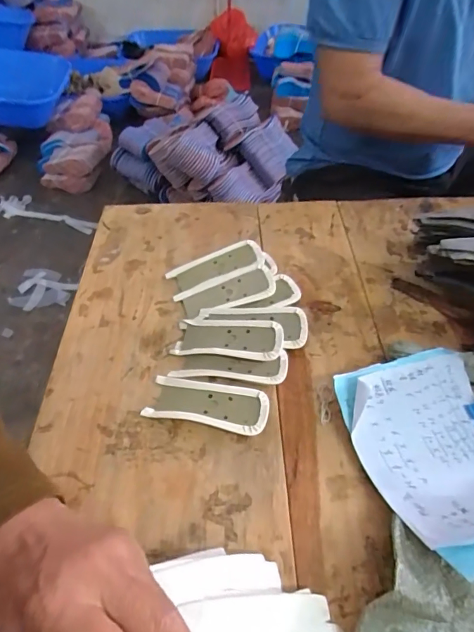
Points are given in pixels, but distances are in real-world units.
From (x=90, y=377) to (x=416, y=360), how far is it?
33.0 cm

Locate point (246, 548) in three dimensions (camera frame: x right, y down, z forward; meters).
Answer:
(0.007, 0.184, 0.347)

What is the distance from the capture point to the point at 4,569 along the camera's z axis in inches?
8.18

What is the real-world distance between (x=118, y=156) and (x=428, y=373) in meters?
1.70

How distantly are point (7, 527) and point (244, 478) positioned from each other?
7.84 inches

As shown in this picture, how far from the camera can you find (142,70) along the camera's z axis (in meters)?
2.07

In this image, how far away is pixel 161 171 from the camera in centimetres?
164.0

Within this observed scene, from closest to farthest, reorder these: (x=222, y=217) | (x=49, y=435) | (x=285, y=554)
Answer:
(x=285, y=554)
(x=49, y=435)
(x=222, y=217)

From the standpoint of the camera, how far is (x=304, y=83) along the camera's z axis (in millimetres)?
2257

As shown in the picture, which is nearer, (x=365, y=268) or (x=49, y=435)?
(x=49, y=435)

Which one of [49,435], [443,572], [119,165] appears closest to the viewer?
[443,572]

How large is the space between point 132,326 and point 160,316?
3.5 cm

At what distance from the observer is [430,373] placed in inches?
16.63

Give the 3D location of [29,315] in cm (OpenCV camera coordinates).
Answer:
(-70.5, -0.4, 141.0)

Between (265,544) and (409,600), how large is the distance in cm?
10.7

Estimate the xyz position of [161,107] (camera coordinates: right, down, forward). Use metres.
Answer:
(-0.385, -1.069, 2.085)

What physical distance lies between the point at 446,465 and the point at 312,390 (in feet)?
0.43

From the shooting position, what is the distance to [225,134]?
5.313 ft

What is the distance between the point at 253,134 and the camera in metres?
1.63

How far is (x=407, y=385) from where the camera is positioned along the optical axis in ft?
1.36

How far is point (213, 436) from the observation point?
1.321 feet

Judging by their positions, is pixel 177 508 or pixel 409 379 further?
pixel 409 379
